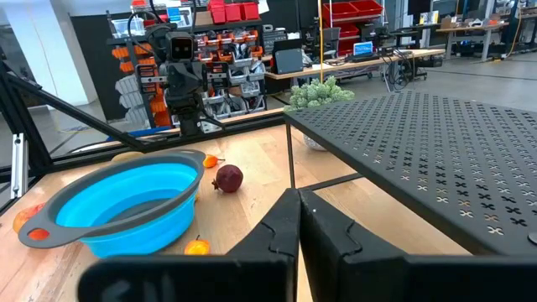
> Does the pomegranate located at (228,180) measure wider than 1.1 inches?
Yes
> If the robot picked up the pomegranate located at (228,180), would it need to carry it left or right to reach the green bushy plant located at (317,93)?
Right
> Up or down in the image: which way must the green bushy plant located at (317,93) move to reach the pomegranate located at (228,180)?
Down
